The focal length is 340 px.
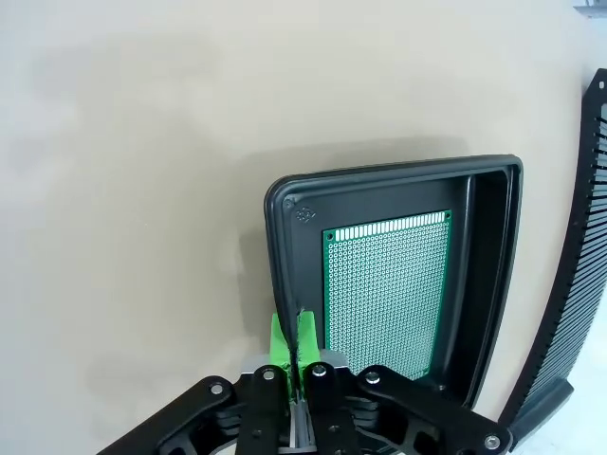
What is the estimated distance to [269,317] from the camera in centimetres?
16.1

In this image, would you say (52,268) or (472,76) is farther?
(472,76)

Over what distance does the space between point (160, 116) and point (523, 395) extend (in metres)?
0.455

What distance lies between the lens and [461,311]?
0.590 ft

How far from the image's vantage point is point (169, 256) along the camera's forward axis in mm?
133

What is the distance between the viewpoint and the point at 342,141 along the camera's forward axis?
0.148 meters

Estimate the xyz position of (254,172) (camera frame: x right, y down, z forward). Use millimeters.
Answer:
(-19, -24, 137)

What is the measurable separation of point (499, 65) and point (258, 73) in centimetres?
15.6

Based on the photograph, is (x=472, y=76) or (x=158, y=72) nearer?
(x=158, y=72)

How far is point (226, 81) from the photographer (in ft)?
0.396

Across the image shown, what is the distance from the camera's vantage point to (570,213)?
265mm

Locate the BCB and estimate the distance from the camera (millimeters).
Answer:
(389, 295), 161 millimeters

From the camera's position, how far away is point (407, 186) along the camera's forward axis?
0.481 ft

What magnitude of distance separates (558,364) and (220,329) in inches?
17.47

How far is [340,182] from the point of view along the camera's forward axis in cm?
11.1

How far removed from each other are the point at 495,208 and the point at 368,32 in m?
0.104

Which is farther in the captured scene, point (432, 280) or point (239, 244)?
point (432, 280)

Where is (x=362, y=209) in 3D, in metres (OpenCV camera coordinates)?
(0.026, -0.009, 0.142)
